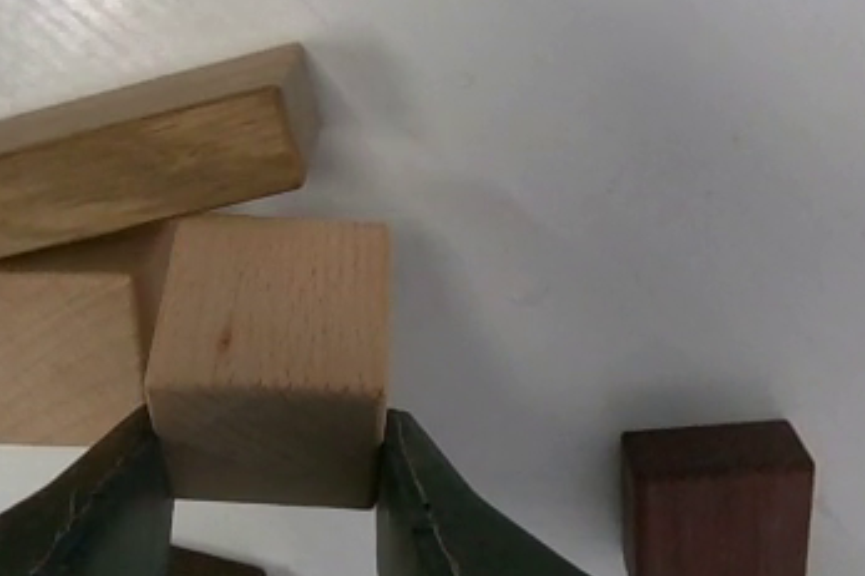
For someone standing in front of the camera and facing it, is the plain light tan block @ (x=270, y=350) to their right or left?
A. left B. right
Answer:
B
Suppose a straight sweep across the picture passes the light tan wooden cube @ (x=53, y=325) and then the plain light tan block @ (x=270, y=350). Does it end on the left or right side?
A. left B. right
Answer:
B
